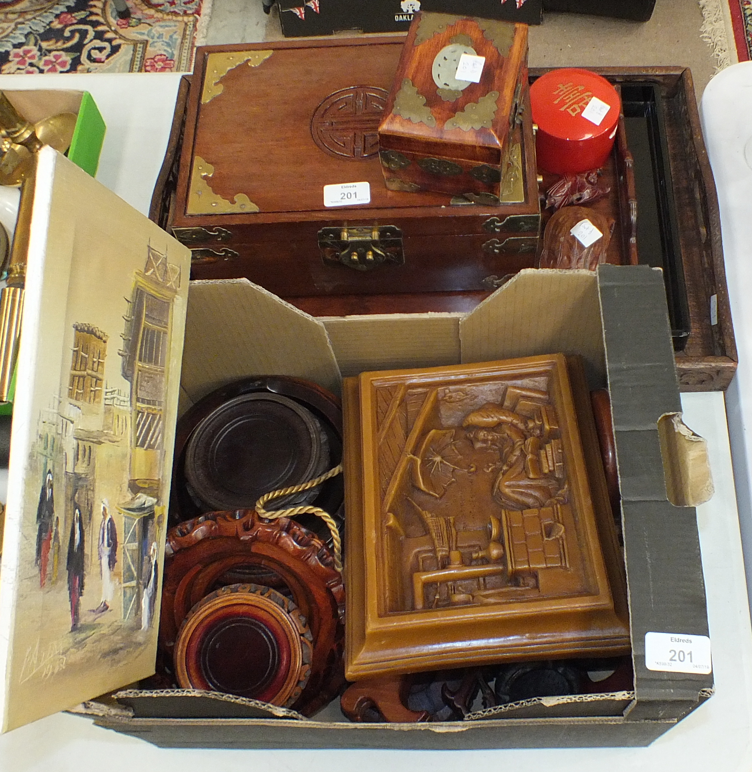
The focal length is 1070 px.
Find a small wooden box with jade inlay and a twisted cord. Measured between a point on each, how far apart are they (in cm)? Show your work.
Small wooden box with jade inlay: at (455, 106), depth ≈ 77.3 cm
Twisted cord: at (306, 509), depth ≈ 76.1 cm
Offset across the image ≈ 31.0 cm
Depth offset = 77.3 - 76.1 = 1.2 cm
Total distance = sqrt(offset across the image^2 + depth offset^2) = sqrt(31.0^2 + 1.2^2) = 31.0 cm
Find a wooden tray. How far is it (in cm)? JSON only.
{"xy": [691, 228], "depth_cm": 90.9}
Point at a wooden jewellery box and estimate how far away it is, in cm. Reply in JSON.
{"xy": [314, 149], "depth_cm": 84.7}
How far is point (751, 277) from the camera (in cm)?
86.6
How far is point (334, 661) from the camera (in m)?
0.750
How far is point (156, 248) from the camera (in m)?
0.722
